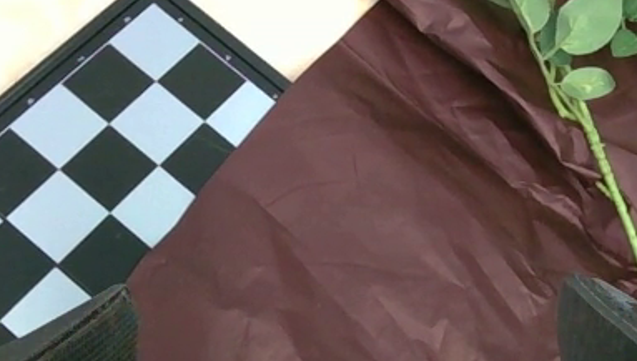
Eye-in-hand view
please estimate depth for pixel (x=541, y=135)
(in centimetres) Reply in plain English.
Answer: Pixel (x=541, y=135) sits 42.1 cm from the camera.
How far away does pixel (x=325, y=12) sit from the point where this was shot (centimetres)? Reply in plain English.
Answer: The distance from the camera to pixel (x=325, y=12) is 46.0 cm.
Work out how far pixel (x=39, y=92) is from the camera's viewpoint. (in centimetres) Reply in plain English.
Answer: Pixel (x=39, y=92) has a depth from the camera of 39.4 cm.
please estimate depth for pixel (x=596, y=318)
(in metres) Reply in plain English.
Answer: Measured from the camera, pixel (x=596, y=318) is 0.124 m away.
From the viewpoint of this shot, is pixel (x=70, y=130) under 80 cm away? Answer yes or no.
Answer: Yes.
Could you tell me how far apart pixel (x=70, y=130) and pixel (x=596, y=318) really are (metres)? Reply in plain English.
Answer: Measured in 3D, the distance from pixel (x=70, y=130) to pixel (x=596, y=318) is 0.324 m.
